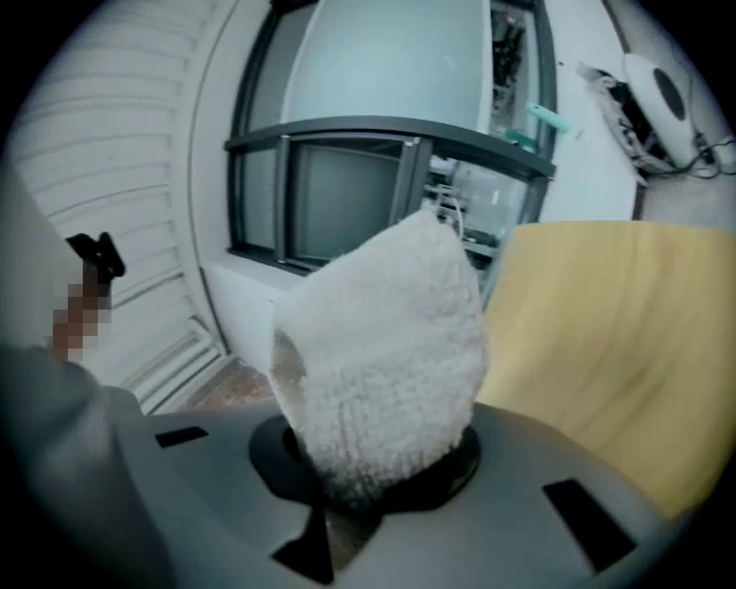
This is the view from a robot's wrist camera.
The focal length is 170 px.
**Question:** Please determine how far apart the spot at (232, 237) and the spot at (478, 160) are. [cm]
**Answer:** Around 191.0 centimetres.

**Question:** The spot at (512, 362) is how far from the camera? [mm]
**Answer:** Around 264 millimetres.

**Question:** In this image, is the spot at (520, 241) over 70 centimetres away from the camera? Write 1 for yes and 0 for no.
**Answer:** 0

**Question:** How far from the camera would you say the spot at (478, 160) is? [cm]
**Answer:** Around 68.2 centimetres.

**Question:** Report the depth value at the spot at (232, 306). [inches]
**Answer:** Around 45.6 inches.

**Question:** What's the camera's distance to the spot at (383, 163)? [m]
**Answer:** Around 0.914 metres.

